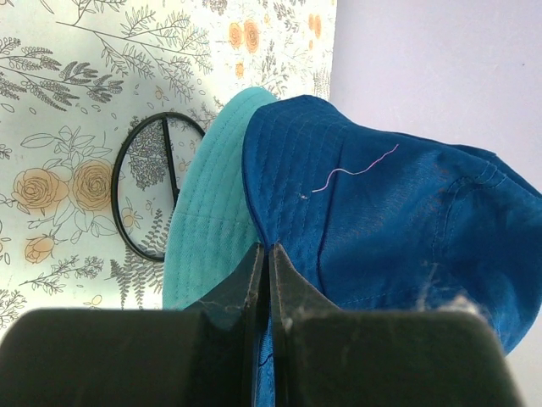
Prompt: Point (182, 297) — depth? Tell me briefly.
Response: About 17 cm.

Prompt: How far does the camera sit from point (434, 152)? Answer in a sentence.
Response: Point (434, 152) sits about 23 cm away.

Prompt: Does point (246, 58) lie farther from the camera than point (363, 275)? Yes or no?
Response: yes

